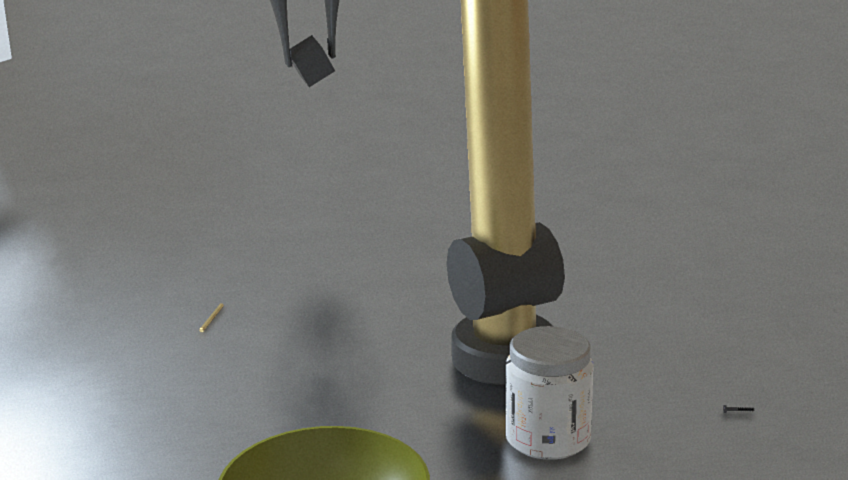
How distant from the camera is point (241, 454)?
1.17m

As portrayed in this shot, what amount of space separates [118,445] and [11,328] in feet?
0.96

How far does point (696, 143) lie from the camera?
199.7cm

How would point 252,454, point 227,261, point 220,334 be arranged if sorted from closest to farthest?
1. point 252,454
2. point 220,334
3. point 227,261

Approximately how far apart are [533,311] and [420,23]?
1369mm

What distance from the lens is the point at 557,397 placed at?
1.21 metres

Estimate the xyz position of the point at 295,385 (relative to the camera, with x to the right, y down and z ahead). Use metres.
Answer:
(-0.128, 0.145, 1.370)

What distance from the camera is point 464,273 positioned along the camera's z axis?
53.09 inches

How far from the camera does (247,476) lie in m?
1.17

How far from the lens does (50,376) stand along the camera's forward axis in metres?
1.40

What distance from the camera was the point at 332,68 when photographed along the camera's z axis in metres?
1.75

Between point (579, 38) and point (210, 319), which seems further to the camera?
point (579, 38)

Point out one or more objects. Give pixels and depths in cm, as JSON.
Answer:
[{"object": "jar", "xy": [549, 392], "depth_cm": 120.4}]

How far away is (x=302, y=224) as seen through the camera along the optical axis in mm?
1746

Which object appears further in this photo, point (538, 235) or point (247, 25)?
point (247, 25)

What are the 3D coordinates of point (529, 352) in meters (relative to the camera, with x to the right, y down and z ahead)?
(0.093, 0.100, 1.214)

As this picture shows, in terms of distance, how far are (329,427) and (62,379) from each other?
33.7cm

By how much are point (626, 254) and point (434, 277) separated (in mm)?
237
